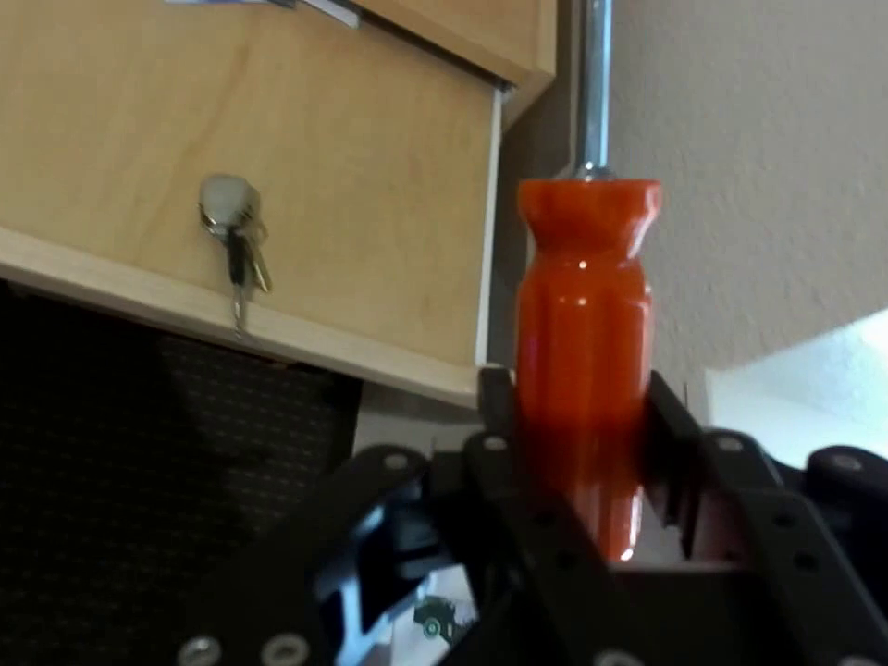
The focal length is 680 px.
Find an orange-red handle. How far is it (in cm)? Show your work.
Position in the image: (585, 308)
Opposite edges: (517, 368), (649, 370)
Apparent span = sqrt((649 - 517)**2 + (370 - 368)**2) = 132 px
Real span ~ 2.7 cm
Distance from the camera = focal length * real span / apparent span = 680 * 2.7 / 132 = 13.9 cm
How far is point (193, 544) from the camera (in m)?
0.974
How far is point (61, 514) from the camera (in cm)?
91.2
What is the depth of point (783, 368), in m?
0.431
